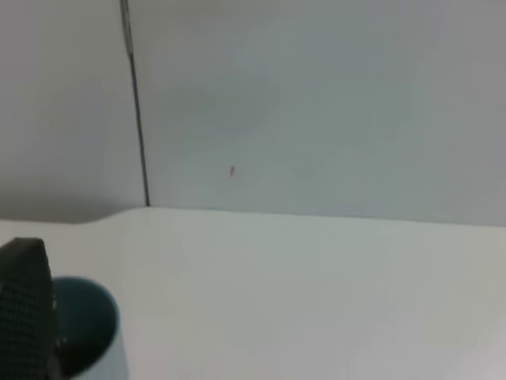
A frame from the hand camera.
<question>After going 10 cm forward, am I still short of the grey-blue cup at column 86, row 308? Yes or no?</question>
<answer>yes</answer>
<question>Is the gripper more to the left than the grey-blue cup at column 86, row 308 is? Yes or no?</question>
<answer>no</answer>
